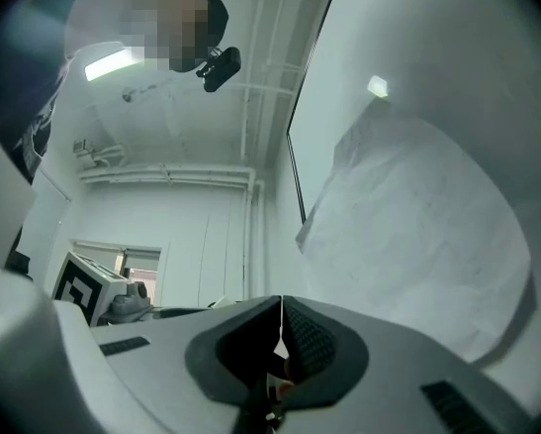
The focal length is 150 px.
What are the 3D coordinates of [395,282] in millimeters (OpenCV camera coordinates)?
(97, 52, 89)

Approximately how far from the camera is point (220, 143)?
8.019 feet

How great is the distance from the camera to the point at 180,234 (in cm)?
189.1

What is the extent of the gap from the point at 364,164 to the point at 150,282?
8.284 feet

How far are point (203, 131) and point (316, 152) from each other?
2654 millimetres

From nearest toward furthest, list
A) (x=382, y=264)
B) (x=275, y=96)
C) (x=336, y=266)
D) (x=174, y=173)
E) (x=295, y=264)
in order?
1. (x=382, y=264)
2. (x=336, y=266)
3. (x=295, y=264)
4. (x=275, y=96)
5. (x=174, y=173)

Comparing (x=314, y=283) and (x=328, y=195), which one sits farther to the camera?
(x=314, y=283)

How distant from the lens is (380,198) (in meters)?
0.104

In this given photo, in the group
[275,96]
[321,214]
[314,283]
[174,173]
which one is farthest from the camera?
[174,173]

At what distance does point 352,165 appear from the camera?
0.430ft

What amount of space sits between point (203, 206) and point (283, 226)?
1.240 m

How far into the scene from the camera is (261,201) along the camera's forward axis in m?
2.254

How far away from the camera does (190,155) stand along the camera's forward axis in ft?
8.430

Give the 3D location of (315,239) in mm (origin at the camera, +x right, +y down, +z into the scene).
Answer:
(73, 37, 238)

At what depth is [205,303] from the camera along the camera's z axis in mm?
1524

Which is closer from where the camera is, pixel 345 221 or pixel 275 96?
pixel 345 221

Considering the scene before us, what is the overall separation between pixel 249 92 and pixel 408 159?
230.3 cm

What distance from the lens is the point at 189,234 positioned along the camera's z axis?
1.910m

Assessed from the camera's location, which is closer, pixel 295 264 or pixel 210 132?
pixel 295 264

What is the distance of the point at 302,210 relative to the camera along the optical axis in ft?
1.102

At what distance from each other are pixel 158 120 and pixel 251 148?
164.6cm

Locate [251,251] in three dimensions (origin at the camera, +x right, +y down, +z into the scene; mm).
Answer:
(-250, 448, 1929)
